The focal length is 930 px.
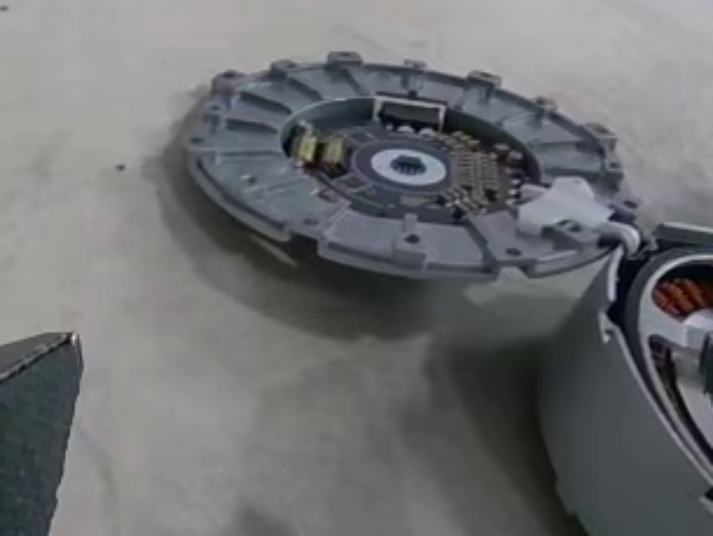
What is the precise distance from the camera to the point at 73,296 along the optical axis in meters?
0.146

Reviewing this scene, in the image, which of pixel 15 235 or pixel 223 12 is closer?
pixel 15 235

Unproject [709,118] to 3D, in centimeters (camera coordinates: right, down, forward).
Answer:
(12.5, -5.3, 32.9)

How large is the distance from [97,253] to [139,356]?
0.94 inches

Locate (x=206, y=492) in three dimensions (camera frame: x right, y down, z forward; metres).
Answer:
(-0.021, 0.032, 0.128)

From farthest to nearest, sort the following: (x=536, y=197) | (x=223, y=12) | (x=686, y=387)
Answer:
1. (x=223, y=12)
2. (x=536, y=197)
3. (x=686, y=387)

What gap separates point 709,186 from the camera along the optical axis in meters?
0.286

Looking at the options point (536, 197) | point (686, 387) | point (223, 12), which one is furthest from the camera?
point (223, 12)

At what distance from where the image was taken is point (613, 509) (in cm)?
13.7

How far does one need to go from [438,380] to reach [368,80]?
78 millimetres

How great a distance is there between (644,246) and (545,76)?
137 mm

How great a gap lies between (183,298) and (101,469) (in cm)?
4.0

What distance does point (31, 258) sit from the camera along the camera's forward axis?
5.86 inches

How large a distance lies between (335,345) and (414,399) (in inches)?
0.66

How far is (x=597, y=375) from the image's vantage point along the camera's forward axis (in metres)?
0.144

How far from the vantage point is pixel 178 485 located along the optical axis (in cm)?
12.7

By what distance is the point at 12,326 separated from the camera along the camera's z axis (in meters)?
0.137

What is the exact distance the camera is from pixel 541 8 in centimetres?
34.2

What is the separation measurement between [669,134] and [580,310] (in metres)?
0.164

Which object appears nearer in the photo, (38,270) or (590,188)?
(38,270)

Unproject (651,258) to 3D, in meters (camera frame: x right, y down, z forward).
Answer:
(0.054, -0.002, 0.169)

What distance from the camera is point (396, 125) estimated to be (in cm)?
20.9

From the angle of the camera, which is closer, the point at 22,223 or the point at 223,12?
the point at 22,223
